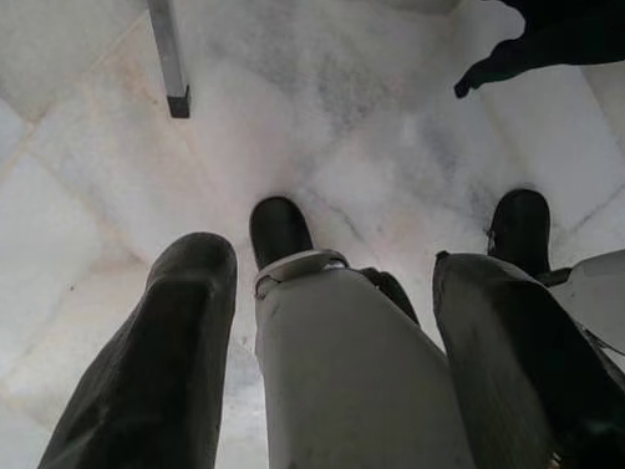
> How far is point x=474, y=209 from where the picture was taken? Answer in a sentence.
The depth of point x=474, y=209 is 65.5 cm.
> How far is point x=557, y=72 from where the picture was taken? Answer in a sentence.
The depth of point x=557, y=72 is 63.7 cm.
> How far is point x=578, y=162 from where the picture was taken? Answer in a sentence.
The depth of point x=578, y=162 is 65.7 cm.
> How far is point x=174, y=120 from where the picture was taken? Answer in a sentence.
The depth of point x=174, y=120 is 60.2 cm.
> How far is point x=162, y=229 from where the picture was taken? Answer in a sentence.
The depth of point x=162, y=229 is 62.1 cm.
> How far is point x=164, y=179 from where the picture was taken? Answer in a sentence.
The depth of point x=164, y=179 is 61.1 cm.
